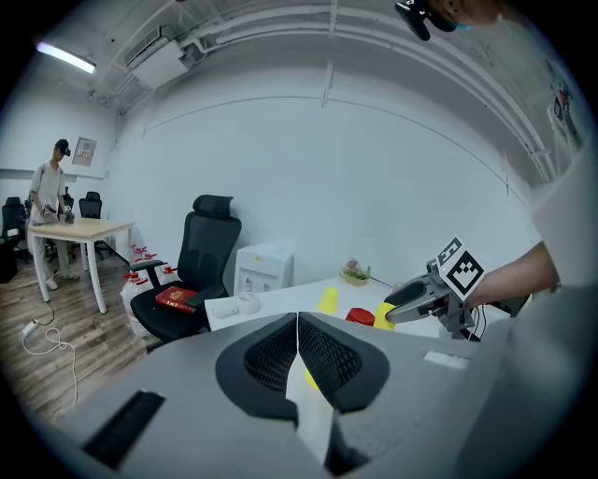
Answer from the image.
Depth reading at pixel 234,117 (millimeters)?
995
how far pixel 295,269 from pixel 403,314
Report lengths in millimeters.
891
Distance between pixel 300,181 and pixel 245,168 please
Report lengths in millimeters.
471
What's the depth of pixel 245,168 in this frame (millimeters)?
1030
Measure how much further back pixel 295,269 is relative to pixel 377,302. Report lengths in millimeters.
469
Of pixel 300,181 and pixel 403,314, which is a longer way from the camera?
pixel 300,181
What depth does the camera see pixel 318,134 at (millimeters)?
937
